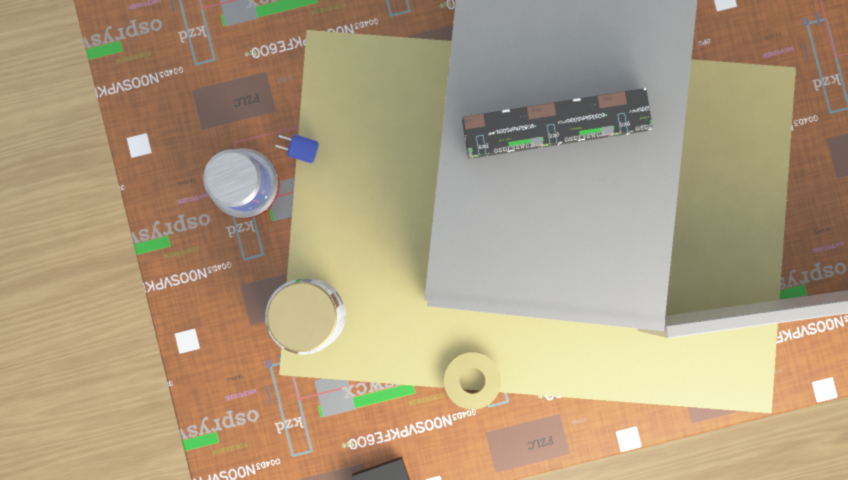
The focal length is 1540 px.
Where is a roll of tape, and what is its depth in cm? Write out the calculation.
Location: (482, 394)
Edges: (444, 381), (500, 381)
Apparent span = 500 − 444 = 56 px
True span ≈ 6.9 cm
Depth = focal length × true span ÷ apparent span = 1540 × 6.9 ÷ 56 = 189.8 cm
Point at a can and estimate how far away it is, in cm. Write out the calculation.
Location: (237, 180)
Edges: (228, 207), (246, 153)
Apparent span = √((246 − 228)² + (207 − 153)²) = 57 px
True span ≈ 6.5 cm
Depth = focal length × true span ÷ apparent span = 1540 × 6.5 ÷ 57 = 175.6 cm
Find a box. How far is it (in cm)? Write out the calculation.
Location: (557, 123)
Edges: (465, 137), (649, 109)
Apparent span = √((649 − 465)² + (137 − 109)²) = 186 px
True span ≈ 19.8 cm
Depth = focal length × true span ÷ apparent span = 1540 × 19.8 ÷ 186 = 163.9 cm
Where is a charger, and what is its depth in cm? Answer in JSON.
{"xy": [302, 148], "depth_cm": 188.9}
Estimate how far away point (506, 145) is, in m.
1.635
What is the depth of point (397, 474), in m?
1.875
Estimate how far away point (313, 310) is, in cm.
176.7
